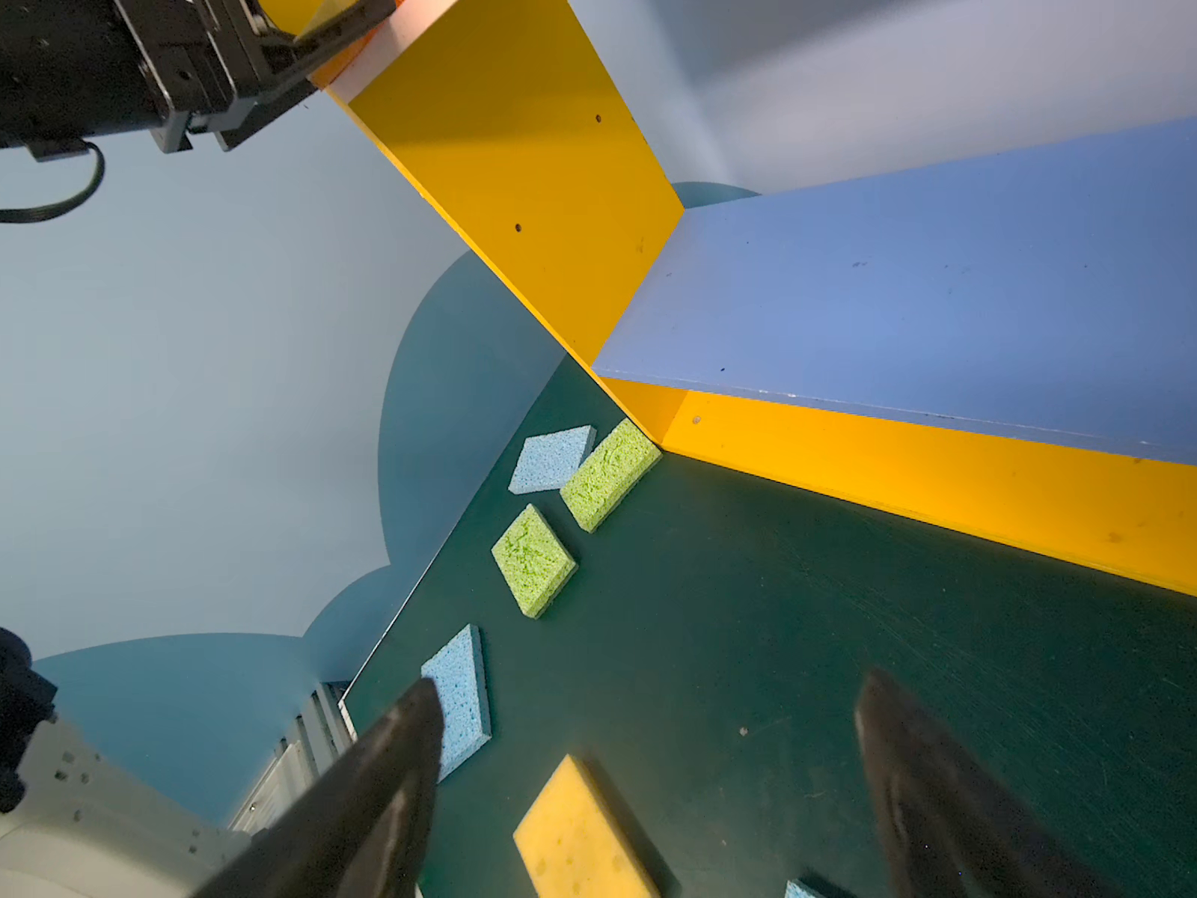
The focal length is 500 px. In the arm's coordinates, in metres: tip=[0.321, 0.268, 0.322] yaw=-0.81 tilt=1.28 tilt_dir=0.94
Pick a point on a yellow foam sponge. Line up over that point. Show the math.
Yellow foam sponge: pixel (577, 855)
Spot straight below the gripper: (925, 851)
Offset right in the image ≈ -0.236 m
Offset up in the image ≈ 0.010 m
Image right, in the arm's axes = (cos(yaw), sin(yaw)) = (cos(-0.81), sin(-0.81)) = (0.689, -0.724)
Image up, in the arm's axes = (-sin(yaw), cos(yaw)) = (0.724, 0.689)
Move = offset right × image right + offset up × image up = -0.236 × (0.689, -0.724) + 0.010 × (0.724, 0.689) = (-0.155, 0.178) m
Goal = tip + move = (0.321, 0.268) + (-0.155, 0.178) = (0.166, 0.446) m
Length of the move = √((-0.155)² + 0.178²) = 0.236 m
Lined up before the move (within 0.02 m)? 0.236 ≥ 0.02, so no
